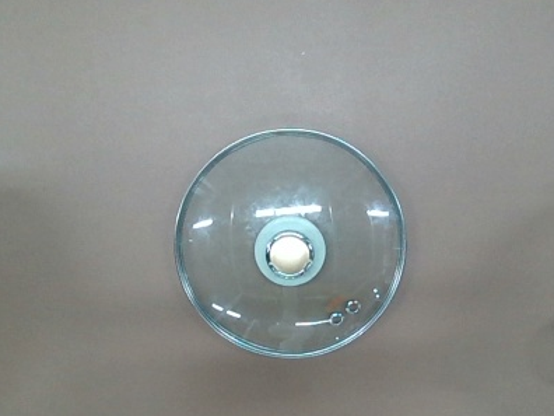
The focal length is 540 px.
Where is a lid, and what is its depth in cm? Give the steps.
Pixel: (291, 238)
Edges: (209, 162), (372, 324)
Span in pixels = √((372 − 209)² + (324 − 162)²) = 230 px
True span ≈ 23.9 cm
Distance from the camera = focal length × true span / span in pixels = 540 × 23.9 / 230 = 56.1 cm
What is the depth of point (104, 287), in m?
0.579
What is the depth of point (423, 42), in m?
0.532
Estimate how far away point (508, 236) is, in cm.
55.6
